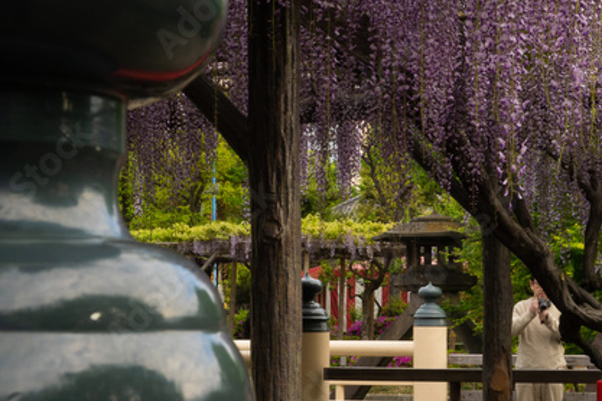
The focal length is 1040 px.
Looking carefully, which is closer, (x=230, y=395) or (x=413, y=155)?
(x=230, y=395)

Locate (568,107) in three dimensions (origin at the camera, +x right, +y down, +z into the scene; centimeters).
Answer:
(128, -44, 497)

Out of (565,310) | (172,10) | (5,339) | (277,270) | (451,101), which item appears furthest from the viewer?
(565,310)

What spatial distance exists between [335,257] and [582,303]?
13105 millimetres

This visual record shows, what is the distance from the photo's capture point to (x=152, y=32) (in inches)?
17.3

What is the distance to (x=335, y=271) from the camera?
20675 mm

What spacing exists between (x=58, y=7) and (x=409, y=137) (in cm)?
482

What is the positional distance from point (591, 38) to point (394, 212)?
7.44 ft

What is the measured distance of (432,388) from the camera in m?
8.92

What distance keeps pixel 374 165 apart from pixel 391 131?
91 centimetres

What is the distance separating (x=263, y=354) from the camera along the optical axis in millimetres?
3995

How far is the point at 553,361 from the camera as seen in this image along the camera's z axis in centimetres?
881

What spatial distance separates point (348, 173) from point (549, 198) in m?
1.50

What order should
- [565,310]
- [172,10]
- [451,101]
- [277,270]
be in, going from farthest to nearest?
[565,310] > [451,101] > [277,270] > [172,10]

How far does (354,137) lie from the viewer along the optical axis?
20.0 ft

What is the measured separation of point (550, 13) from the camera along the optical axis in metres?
4.07

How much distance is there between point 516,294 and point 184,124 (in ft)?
18.8

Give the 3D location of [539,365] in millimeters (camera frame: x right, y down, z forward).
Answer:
(2044, 1418, 8776)

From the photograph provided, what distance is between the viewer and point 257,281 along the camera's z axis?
4005 millimetres

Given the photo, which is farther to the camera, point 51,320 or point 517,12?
point 517,12

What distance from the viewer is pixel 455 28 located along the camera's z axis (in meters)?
4.56

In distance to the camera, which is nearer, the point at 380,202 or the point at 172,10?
the point at 172,10

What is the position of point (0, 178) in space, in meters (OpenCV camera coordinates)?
(-0.12, -0.01, 0.43)
